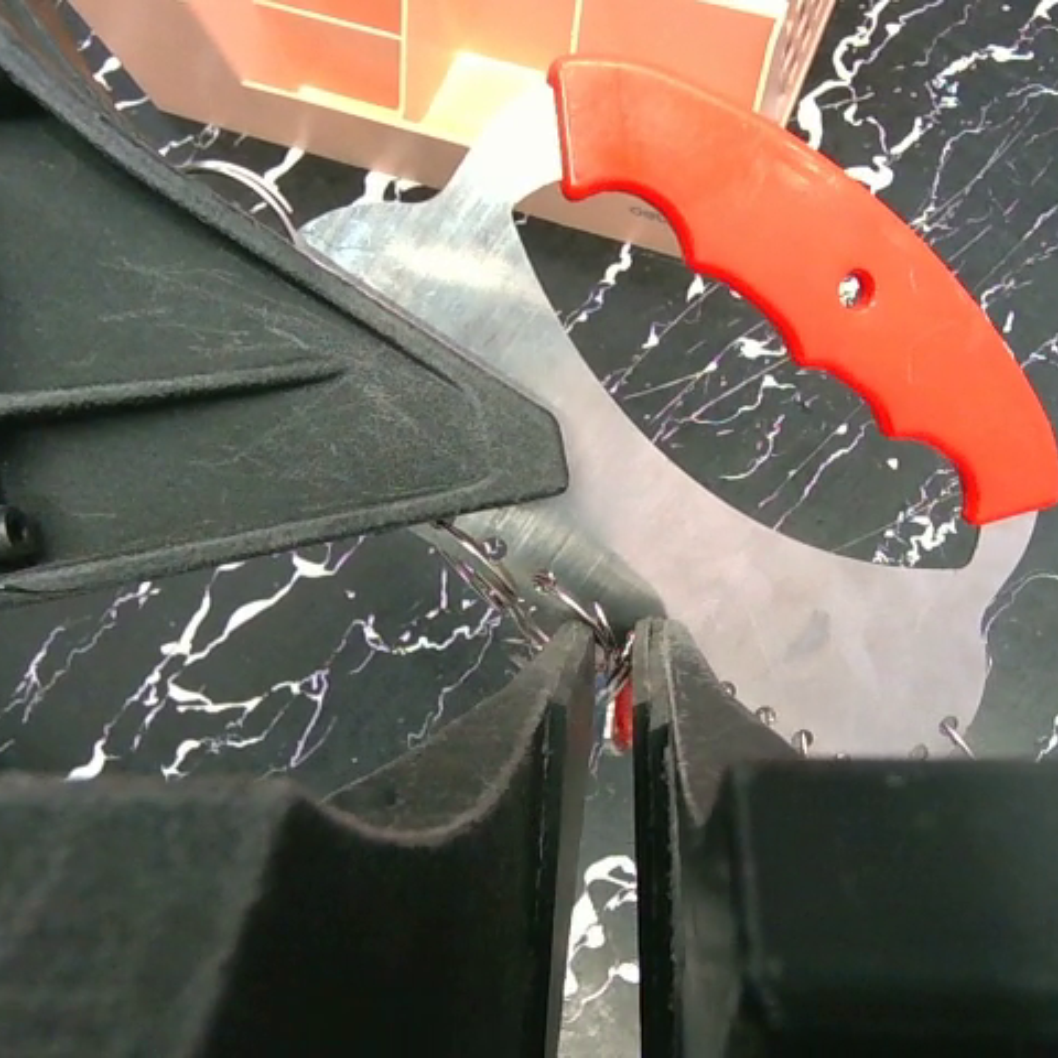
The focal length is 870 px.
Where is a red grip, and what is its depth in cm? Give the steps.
Position in the image: (770, 219)
Edges: (773, 322), (875, 197)
Apparent size = √((875 − 773)² + (322 − 197)²) = 161 px
Real size ≈ 2.4 cm
Distance = focal length × real size ÷ apparent size = 870 × 2.4 ÷ 161 = 13.0 cm
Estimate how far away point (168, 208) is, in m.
0.113
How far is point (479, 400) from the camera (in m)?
0.126
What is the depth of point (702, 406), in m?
0.392
